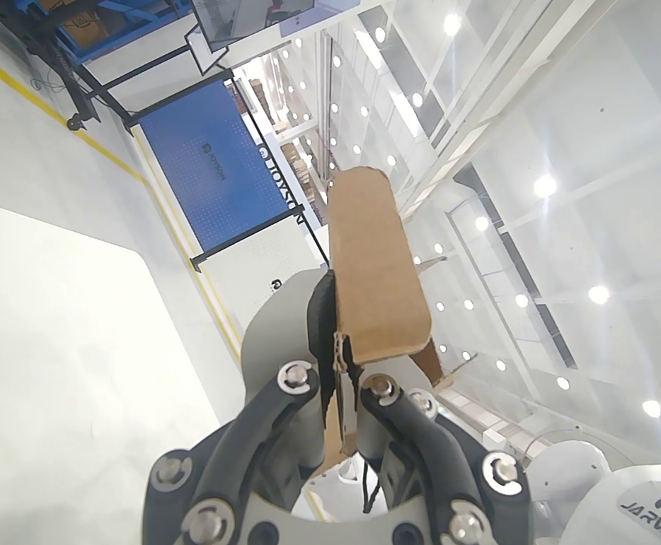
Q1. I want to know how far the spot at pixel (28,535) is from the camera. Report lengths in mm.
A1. 247 millimetres

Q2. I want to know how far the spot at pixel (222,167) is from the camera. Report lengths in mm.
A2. 3301 millimetres

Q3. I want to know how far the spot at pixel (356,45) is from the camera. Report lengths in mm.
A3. 5147 millimetres

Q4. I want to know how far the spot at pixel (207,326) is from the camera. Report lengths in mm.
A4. 2745 millimetres

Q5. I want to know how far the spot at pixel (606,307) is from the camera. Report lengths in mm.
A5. 4248 millimetres

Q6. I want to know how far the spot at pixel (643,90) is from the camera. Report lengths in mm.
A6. 3011 millimetres

